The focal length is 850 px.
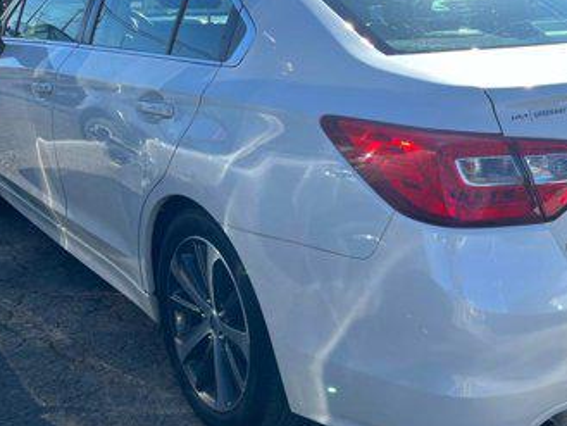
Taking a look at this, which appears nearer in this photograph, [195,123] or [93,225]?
[195,123]

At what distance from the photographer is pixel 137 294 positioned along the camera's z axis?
126 inches

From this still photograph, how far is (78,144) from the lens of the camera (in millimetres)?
3371

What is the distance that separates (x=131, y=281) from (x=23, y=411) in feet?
1.83

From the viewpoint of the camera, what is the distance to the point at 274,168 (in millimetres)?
2246

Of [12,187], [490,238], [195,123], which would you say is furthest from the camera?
[12,187]

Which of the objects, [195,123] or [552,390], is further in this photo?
[195,123]

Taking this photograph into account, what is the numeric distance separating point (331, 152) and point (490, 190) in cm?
41

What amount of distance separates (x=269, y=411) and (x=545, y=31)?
144 centimetres

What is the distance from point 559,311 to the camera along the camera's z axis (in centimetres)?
190

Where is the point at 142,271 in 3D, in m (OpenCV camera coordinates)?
(-0.49, 0.20, 3.07)

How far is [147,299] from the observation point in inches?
123

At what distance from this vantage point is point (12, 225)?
5008 millimetres

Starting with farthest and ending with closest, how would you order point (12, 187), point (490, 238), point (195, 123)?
point (12, 187) → point (195, 123) → point (490, 238)

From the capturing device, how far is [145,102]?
2.84 metres

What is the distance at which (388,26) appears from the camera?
7.89 ft

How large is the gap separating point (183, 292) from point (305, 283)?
0.82 m

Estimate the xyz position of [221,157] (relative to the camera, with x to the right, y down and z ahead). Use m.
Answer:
(-0.17, -0.16, 2.44)

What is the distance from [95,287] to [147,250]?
1.16 metres

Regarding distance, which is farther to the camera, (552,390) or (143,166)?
(143,166)

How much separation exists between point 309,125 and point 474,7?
872 mm

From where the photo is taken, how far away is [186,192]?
2611 millimetres

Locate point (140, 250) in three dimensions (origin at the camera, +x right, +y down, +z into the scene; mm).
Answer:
(-491, 129, 3039)
